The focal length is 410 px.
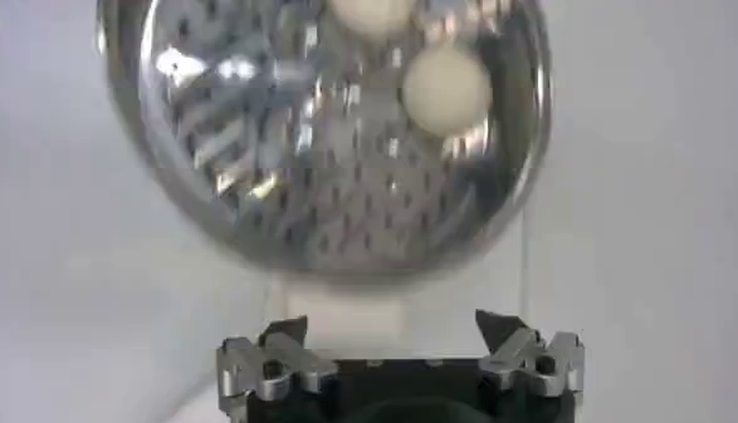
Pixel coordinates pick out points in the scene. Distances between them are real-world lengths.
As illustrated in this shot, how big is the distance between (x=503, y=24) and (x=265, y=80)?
185mm

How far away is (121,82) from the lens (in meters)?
0.26

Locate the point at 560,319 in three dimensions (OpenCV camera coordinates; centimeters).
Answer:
(21.2, 12.0, 44.7)

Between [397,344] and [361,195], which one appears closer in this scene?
[361,195]

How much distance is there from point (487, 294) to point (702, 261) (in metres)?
0.23

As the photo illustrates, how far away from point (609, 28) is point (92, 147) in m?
0.57

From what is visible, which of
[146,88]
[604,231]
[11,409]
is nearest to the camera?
[146,88]

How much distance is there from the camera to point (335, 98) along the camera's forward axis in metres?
0.33

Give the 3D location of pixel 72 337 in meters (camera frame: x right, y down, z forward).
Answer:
(-0.275, 0.116, 0.376)

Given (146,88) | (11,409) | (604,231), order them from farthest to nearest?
(604,231)
(11,409)
(146,88)

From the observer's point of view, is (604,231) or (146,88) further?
(604,231)

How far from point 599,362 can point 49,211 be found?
564mm

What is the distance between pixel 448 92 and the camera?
316 mm

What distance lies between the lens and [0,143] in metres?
0.38

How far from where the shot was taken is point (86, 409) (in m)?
0.37

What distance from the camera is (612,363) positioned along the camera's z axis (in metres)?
0.41

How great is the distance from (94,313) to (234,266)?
13.2cm

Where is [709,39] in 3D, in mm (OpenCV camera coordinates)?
(376, -190, 448)

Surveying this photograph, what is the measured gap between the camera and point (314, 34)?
318 mm

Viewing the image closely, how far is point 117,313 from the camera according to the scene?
38.8cm

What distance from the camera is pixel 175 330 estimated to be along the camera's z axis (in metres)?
0.40

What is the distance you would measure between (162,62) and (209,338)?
0.26 metres
